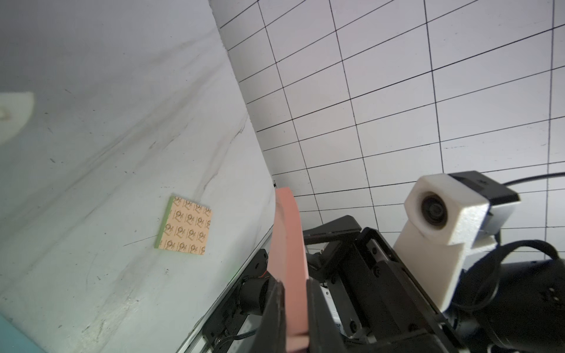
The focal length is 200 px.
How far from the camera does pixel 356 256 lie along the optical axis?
166 mm

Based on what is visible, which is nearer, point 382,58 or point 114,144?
point 114,144

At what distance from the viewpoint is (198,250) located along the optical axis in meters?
0.35

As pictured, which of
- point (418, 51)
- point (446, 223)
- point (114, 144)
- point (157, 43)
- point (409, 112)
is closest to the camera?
point (446, 223)

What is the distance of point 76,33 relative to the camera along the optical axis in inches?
9.58

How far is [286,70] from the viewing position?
50.8cm

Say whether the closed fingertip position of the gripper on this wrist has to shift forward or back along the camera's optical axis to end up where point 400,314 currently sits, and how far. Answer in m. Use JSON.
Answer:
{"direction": "forward", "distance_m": 0.031}

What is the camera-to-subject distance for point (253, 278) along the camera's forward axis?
413 mm

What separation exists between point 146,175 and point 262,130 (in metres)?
0.35

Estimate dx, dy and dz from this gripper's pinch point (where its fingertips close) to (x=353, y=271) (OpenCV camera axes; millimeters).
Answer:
(51, 24, 72)

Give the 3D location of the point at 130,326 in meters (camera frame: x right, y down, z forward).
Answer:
(-0.208, 0.179, 0.253)

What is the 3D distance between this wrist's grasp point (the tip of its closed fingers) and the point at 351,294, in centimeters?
9.4

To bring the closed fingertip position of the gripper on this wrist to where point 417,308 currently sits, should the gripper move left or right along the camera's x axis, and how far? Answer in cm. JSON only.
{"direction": "right", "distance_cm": 7.5}

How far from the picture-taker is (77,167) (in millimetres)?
229

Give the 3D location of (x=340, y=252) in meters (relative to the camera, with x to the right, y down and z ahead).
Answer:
(0.040, 0.059, 0.168)

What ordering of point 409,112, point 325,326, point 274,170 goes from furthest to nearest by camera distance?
point 274,170 > point 409,112 > point 325,326

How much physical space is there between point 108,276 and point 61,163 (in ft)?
0.44

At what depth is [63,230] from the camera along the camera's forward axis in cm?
21.4

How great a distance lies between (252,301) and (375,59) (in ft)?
1.74

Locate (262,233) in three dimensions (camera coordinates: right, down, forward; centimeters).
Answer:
(-7.6, 13.7, 51.6)

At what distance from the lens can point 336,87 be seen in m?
0.48

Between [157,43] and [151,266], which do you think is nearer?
[151,266]

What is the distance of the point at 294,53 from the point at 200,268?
0.49 metres

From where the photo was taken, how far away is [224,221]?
0.41 m

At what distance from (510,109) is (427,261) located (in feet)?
1.48

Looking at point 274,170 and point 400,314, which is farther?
point 274,170

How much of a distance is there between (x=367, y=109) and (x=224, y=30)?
0.42 meters
